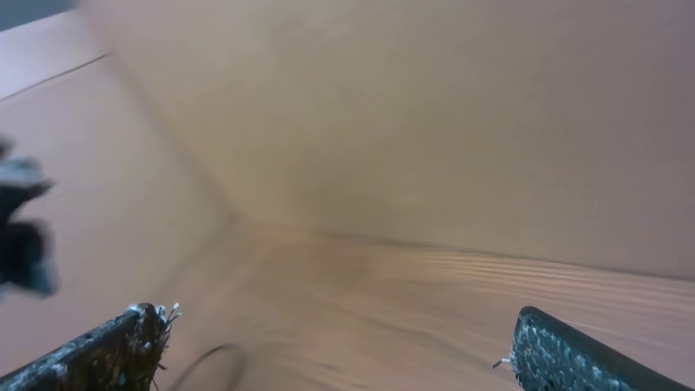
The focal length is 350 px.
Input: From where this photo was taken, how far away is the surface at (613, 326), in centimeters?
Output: Estimated at 37.1 cm.
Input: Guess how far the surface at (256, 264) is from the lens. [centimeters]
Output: 87.9 cm or so.
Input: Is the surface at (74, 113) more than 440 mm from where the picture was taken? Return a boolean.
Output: True
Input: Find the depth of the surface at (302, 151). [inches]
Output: About 27.0 in from the camera.
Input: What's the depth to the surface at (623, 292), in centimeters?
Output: Estimated at 39.2 cm.
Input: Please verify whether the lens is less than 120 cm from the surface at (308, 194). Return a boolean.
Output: True
